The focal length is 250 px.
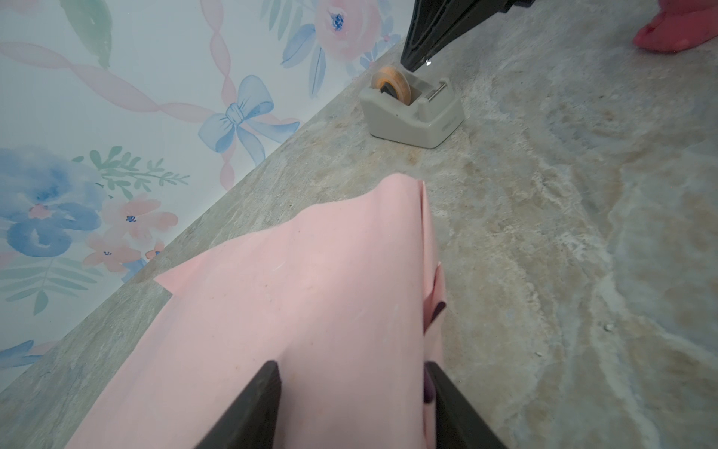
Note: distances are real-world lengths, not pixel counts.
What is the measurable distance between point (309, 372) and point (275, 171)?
0.365 metres

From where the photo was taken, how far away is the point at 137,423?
0.117 m

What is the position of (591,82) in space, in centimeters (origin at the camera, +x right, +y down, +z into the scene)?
(20.4, -11.7, 21.6)

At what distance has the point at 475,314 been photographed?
0.482 feet

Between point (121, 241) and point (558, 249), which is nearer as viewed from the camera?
point (558, 249)

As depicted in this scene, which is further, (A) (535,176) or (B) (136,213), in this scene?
(B) (136,213)

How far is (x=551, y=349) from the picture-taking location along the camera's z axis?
0.402 feet

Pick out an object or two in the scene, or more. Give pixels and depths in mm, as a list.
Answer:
- orange-cored roll (400,84): 265 mm

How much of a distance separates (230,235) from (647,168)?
406 millimetres

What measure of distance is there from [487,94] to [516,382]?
263 mm

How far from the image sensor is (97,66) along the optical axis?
1.128 ft

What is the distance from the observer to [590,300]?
126mm

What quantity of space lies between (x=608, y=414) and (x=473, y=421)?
0.086 metres

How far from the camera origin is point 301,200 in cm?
32.3

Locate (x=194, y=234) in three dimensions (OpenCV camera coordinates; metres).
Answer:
(-0.259, 0.010, 0.408)

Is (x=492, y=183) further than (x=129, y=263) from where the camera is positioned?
No

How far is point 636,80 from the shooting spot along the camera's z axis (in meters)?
0.196

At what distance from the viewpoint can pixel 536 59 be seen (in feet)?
0.878
